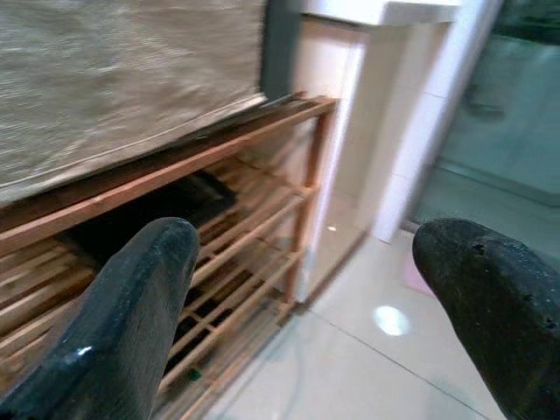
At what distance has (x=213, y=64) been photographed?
0.366 meters

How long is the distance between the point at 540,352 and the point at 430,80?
1063 millimetres

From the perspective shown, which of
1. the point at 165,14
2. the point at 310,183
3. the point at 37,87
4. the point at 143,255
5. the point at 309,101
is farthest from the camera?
the point at 310,183

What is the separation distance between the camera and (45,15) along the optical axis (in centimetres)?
22.9

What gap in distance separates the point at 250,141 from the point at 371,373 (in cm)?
69.8

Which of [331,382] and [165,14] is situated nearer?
[165,14]

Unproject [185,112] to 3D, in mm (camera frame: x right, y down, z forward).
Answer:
(-95, -96, 357)

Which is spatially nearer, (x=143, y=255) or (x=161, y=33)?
(x=143, y=255)

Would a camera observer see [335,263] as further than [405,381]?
Yes

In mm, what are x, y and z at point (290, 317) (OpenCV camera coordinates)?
(31, 301, 959)

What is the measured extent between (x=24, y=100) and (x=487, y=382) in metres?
0.294

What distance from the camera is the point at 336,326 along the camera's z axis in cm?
95.0

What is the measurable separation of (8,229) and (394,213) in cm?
110.3

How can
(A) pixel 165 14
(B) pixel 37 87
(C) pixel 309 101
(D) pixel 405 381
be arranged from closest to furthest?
(B) pixel 37 87 < (A) pixel 165 14 < (C) pixel 309 101 < (D) pixel 405 381

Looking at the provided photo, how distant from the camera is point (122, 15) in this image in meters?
0.268

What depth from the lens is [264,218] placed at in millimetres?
676

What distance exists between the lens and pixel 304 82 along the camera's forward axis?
2.164ft

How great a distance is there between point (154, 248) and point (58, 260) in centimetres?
53.0

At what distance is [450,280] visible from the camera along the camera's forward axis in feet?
0.277

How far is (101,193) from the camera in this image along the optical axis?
31.5 centimetres

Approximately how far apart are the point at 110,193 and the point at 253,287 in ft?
1.732

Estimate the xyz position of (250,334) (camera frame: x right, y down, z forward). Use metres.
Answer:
(-0.071, 0.316, 0.869)

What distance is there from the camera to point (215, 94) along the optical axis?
1.267 ft
